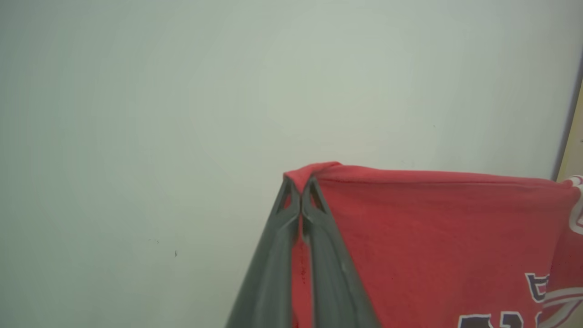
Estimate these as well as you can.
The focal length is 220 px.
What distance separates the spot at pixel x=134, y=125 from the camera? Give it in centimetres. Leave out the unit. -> 29.0
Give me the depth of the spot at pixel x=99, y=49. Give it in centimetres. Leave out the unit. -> 26.8
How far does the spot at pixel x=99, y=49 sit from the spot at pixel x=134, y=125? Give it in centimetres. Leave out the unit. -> 10.3
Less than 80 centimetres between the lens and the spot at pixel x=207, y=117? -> Yes
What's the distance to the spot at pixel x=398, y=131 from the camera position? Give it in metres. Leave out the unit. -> 0.499
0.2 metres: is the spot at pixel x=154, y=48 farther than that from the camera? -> Yes
